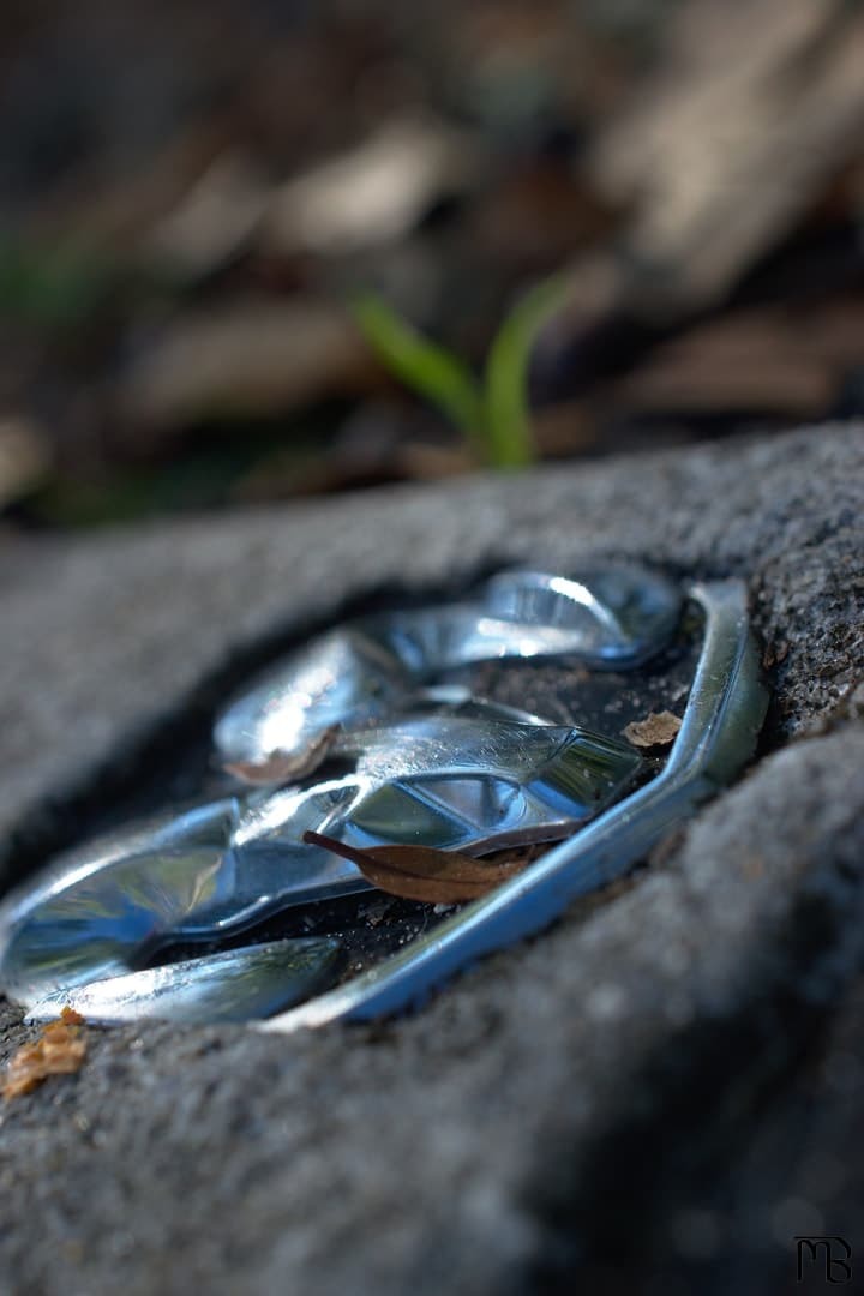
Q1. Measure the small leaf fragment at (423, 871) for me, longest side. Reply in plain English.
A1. 1.8 centimeters or so.

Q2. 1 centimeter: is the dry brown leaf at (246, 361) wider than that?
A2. yes

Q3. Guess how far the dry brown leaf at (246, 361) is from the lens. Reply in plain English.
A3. 34.7 centimeters.

